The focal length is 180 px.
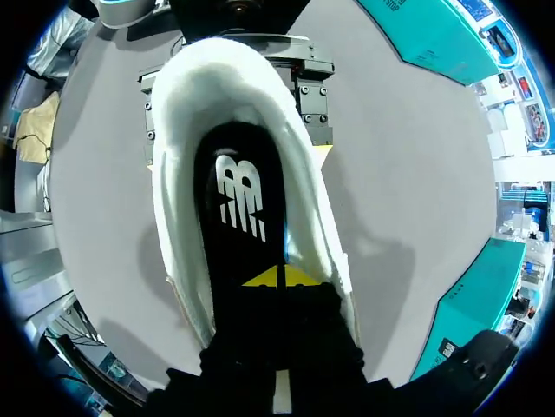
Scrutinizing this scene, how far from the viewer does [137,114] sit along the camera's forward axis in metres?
0.137

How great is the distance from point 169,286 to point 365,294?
0.698ft

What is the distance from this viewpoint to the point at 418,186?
0.592 ft

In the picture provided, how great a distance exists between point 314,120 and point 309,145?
6.0 cm

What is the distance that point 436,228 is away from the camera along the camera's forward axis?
18.8 centimetres

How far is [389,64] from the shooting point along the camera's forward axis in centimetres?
17.3

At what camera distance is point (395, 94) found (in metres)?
0.174

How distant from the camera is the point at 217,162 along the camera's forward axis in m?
0.110

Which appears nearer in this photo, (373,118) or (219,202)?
(219,202)

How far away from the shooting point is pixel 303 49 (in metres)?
0.088

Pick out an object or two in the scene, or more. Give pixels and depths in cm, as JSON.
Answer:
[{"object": "white logo", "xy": [240, 198], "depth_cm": 11.7}]

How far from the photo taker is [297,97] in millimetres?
112

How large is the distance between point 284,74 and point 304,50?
7.7cm

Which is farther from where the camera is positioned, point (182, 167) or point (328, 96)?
point (328, 96)

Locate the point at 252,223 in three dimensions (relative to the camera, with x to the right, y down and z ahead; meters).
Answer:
(-0.018, 0.015, 0.116)

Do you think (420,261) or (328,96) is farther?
(420,261)

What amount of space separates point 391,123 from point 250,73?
0.638ft

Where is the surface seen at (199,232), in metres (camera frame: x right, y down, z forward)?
(-0.051, 0.020, 0.104)
